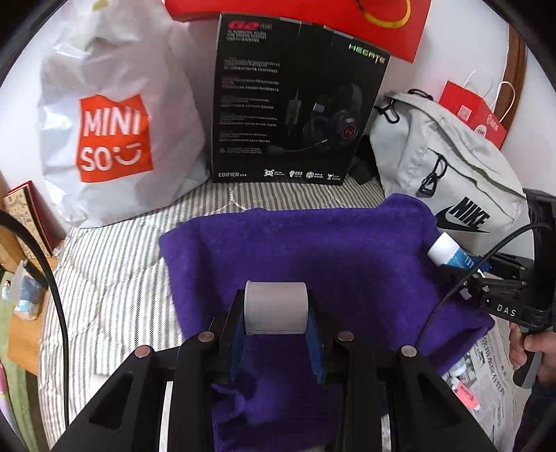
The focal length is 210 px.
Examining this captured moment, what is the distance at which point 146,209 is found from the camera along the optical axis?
0.225 m

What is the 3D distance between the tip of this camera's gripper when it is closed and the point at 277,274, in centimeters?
7.8

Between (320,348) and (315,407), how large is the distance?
11.3cm

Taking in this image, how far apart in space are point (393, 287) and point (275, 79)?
0.273 m

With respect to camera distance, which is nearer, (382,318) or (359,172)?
(382,318)

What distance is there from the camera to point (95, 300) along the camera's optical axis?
15.9cm

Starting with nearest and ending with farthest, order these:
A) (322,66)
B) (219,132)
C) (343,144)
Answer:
(322,66) < (219,132) < (343,144)

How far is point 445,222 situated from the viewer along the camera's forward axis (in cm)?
27.0

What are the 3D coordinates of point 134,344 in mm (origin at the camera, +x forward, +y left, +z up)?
(144, 126, -92)

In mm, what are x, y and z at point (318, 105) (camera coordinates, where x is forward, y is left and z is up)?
(222, -54, 168)

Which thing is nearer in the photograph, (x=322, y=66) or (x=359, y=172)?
(x=322, y=66)

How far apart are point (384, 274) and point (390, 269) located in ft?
0.050

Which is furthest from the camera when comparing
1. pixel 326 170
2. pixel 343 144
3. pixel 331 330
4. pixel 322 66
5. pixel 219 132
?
pixel 326 170

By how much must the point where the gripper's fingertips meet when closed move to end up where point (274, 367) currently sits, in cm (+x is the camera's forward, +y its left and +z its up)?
(2.1, 0.0, -6.7)

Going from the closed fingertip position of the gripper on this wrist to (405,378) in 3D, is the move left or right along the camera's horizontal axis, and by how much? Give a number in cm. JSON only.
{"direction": "right", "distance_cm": 4.2}

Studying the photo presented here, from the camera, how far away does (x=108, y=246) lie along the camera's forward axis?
199mm

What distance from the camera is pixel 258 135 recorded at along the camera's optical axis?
0.803 feet

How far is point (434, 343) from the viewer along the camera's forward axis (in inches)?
6.80

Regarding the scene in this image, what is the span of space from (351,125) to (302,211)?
0.151m

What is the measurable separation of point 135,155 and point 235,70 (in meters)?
0.137

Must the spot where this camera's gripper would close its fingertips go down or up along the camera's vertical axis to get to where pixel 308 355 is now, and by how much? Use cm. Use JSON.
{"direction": "down", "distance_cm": 6.2}

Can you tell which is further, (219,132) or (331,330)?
(219,132)

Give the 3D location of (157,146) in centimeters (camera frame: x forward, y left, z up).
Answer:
(16.0, 10.8, 8.7)

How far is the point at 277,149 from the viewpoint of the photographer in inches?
10.49

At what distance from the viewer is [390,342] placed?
17.4 cm

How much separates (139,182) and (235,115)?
0.132 meters

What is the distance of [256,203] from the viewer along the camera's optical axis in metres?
0.279
